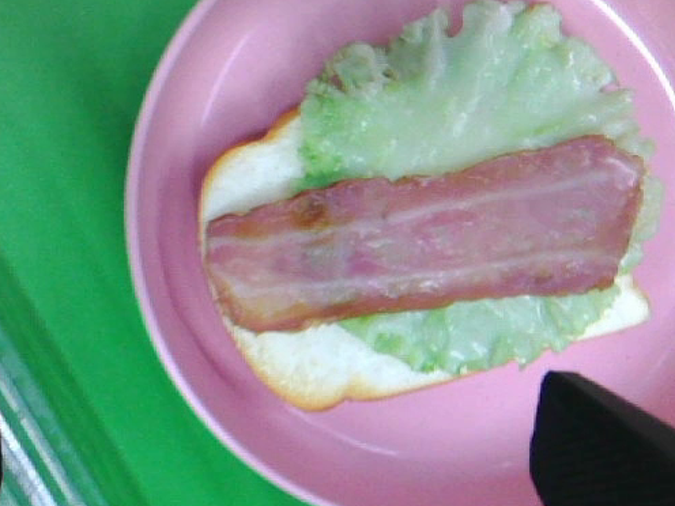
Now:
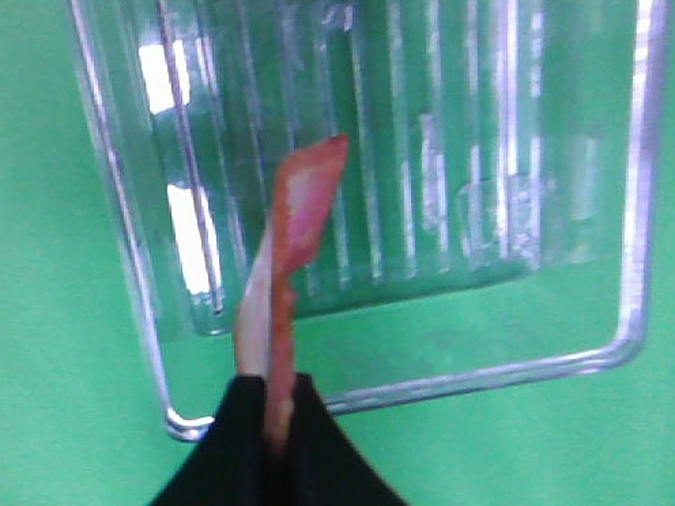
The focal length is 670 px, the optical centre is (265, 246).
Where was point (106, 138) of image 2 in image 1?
out of view
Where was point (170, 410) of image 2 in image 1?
out of view
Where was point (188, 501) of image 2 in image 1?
on the gripper
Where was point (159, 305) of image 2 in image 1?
out of view
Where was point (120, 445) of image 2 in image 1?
out of view
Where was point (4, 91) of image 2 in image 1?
out of view
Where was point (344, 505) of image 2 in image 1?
on the gripper
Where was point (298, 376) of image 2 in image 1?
on the gripper
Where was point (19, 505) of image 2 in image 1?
out of view
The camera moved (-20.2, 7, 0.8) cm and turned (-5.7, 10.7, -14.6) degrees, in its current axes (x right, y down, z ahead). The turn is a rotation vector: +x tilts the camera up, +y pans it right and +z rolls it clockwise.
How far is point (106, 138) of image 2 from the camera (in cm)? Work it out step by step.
In image 1: out of view, so can't triangulate
Depth ≈ 22.4 cm
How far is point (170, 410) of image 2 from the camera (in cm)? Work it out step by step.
In image 1: out of view, so can't triangulate
Depth ≈ 25.6 cm
